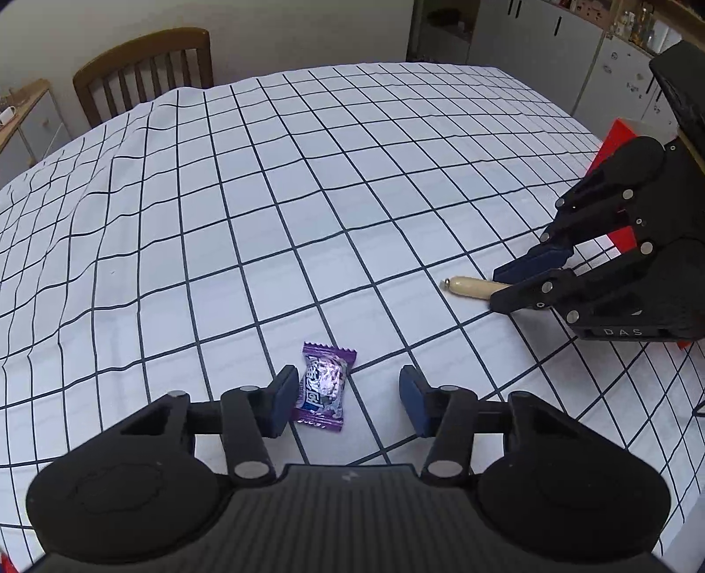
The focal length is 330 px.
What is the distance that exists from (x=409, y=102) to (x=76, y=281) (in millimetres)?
389

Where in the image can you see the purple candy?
(322, 386)

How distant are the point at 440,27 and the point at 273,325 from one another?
2897 mm

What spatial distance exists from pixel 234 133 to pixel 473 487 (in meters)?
0.34

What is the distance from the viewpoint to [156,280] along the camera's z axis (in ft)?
0.64

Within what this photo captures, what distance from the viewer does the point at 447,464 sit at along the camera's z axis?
0.06 m

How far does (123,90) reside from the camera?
2.160ft

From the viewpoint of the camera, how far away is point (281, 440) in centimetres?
15.0

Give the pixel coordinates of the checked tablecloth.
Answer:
(309, 199)

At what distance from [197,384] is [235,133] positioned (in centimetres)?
24.7

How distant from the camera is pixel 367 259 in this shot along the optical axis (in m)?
0.21

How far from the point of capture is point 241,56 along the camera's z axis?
0.79m

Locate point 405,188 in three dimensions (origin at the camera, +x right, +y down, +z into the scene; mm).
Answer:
(44, -85, 253)

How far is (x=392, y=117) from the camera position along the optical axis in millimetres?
318

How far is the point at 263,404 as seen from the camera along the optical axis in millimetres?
104

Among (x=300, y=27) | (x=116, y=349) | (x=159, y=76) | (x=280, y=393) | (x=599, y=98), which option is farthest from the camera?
(x=599, y=98)

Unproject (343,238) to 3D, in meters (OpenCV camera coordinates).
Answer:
(-0.004, -0.038, 0.221)

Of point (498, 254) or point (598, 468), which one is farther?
point (498, 254)

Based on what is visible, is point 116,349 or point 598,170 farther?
point 116,349
